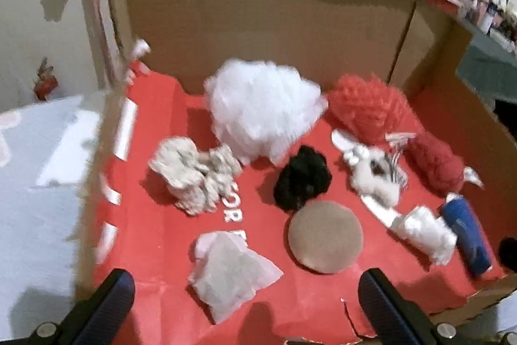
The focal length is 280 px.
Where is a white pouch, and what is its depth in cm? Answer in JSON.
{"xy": [231, 277], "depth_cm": 16.1}
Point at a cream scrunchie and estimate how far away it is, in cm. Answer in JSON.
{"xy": [194, 176], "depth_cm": 17.1}
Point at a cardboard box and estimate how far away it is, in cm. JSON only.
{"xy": [268, 20], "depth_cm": 22.2}
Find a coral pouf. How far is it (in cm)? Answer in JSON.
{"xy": [369, 107], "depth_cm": 23.2}
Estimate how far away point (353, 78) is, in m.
0.246
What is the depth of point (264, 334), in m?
0.153
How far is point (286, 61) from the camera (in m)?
0.262
